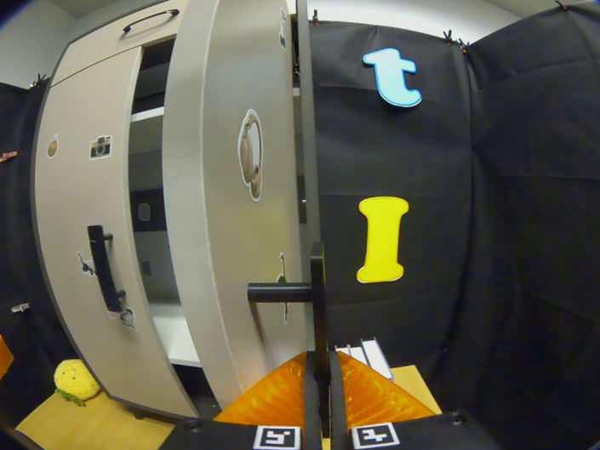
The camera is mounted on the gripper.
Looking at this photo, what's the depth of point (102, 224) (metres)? I'd estimate 0.319 m.
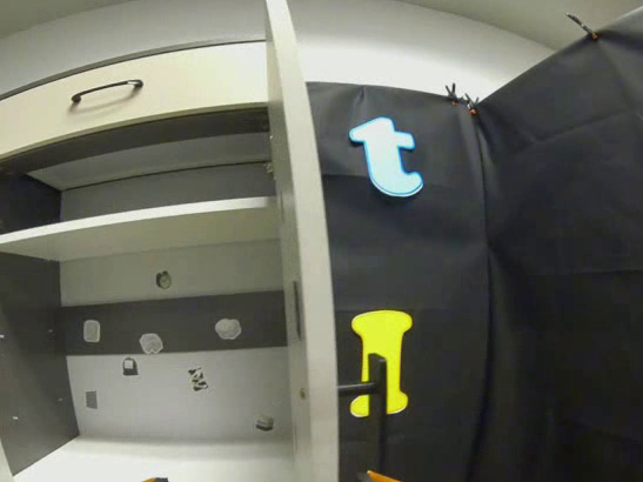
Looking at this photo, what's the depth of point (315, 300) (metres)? I'd estimate 0.190 m.
